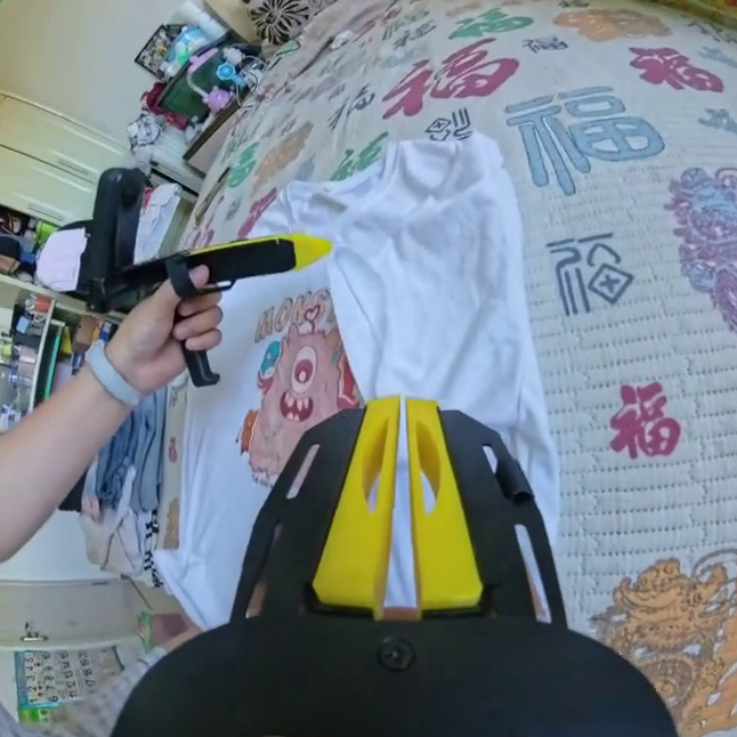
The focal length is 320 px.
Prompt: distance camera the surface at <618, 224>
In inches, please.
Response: 8

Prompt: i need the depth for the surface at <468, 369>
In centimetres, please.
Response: 27

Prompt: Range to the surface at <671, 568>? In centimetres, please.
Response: 13

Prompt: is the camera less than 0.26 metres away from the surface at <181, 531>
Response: nope

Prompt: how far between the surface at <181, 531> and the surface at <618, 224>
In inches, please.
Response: 31

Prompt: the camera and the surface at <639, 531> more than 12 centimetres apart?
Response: yep

